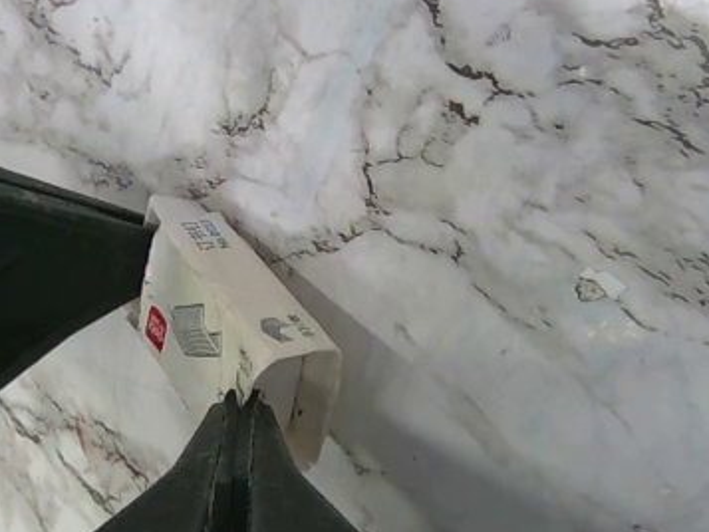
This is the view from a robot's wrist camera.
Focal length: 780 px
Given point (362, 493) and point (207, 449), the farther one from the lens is point (362, 493).
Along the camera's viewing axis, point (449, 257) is 14.2 cm out.
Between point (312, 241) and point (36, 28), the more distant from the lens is point (36, 28).
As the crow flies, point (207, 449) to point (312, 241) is 6.0 cm.
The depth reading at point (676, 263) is 11.8 cm.
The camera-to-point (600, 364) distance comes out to 12.6 cm.
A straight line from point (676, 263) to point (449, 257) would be 3.8 cm long.
